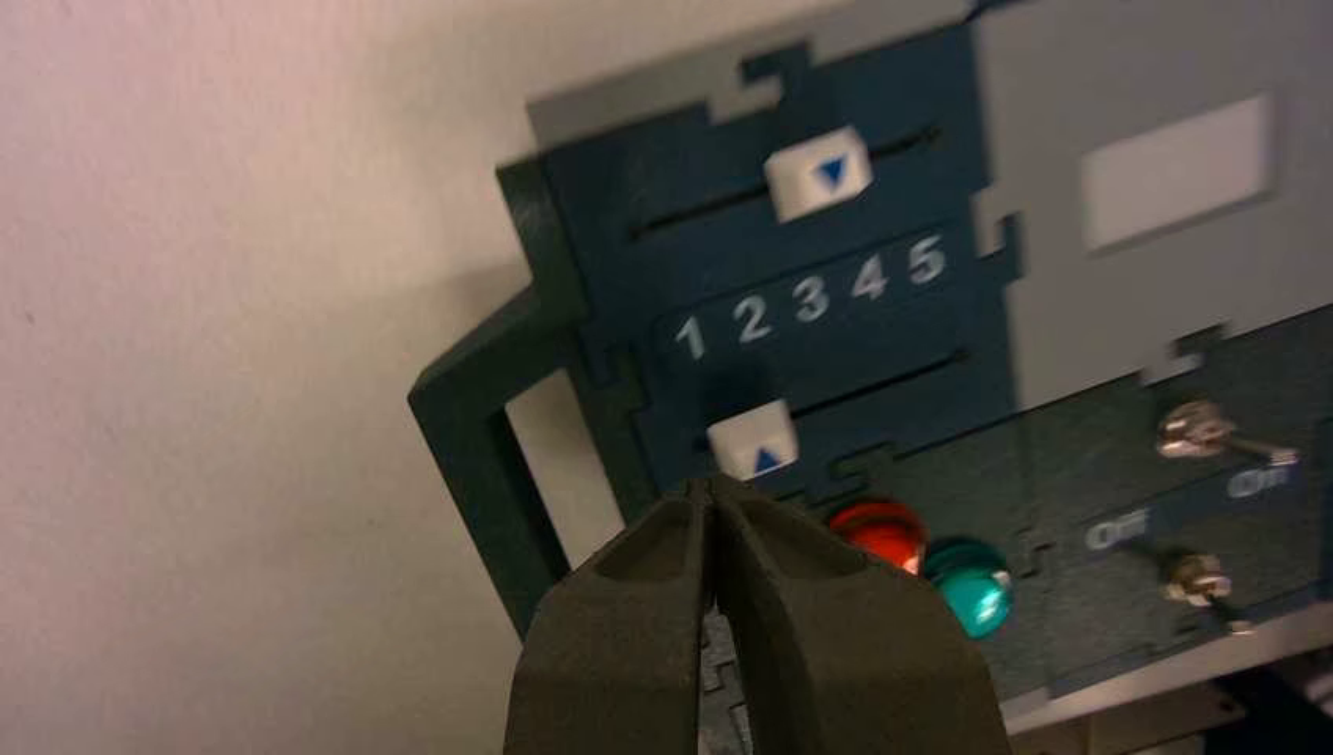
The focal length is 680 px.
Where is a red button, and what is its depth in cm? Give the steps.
Pixel: (876, 526)
Opposite edges: (845, 508), (924, 547)
Size in the image = sqrt((924 - 845)^2 + (547 - 508)^2) = 88 px
Actual size ≈ 2.5 cm
Distance = focal length * actual size / size in the image = 680 * 2.5 / 88 = 19.3 cm
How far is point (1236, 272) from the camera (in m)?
0.179
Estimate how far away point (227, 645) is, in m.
0.266
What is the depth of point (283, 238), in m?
0.221
